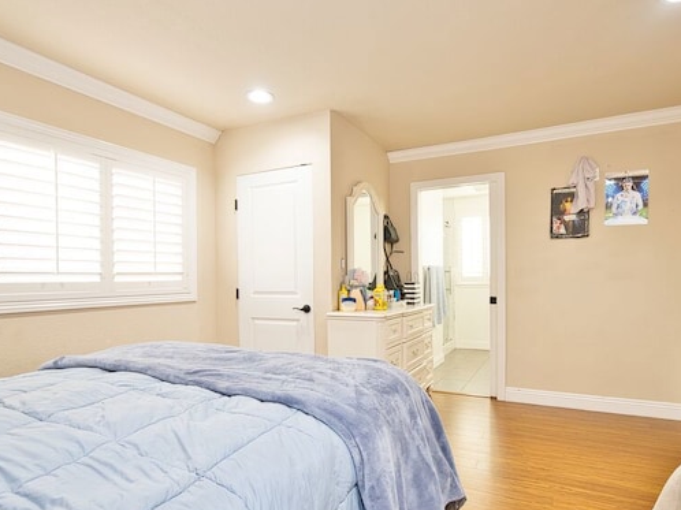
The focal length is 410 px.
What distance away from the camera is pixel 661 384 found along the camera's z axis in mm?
3285

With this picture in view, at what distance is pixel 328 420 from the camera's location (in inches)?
45.0

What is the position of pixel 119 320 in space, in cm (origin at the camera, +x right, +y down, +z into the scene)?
(-158, 48, 293)

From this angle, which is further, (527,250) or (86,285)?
(527,250)

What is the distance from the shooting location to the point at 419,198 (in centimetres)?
438

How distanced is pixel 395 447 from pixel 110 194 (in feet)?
8.72

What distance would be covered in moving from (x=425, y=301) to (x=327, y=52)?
121 inches

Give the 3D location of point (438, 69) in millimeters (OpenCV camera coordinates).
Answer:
(624, -1174, 2679)

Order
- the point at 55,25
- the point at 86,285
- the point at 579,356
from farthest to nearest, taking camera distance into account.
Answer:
the point at 579,356
the point at 86,285
the point at 55,25

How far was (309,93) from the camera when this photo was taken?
9.91ft

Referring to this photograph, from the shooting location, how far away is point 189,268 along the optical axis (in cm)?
351

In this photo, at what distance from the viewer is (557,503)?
2.03m

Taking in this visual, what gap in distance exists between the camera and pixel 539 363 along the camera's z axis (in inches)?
147

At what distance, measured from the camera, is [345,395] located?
1254 mm

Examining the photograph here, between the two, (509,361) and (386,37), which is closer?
(386,37)

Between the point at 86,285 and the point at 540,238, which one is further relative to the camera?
the point at 540,238

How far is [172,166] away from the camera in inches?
134

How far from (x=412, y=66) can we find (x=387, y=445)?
2.29 meters

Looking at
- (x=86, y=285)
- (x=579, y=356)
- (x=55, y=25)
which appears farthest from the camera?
(x=579, y=356)

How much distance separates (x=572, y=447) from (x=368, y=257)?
7.12ft

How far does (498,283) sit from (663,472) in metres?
1.93

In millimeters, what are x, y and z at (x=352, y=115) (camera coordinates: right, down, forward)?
(97, -1128, 3421)

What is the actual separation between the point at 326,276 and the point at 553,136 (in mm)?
2453
